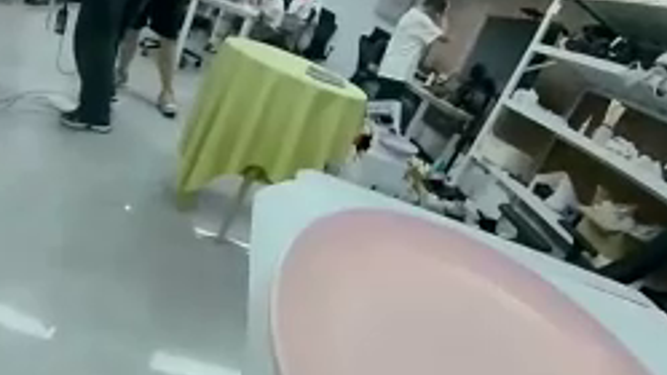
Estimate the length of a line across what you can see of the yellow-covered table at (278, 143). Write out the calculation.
Actual span ≈ 57.9 cm
Edge pixels: (192, 107), (335, 168)
Span in the image = sqrt((335 - 192)^2 + (168 - 107)^2) = 155 px
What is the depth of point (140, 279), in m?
1.266
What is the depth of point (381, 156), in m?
2.161
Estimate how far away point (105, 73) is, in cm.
177.8
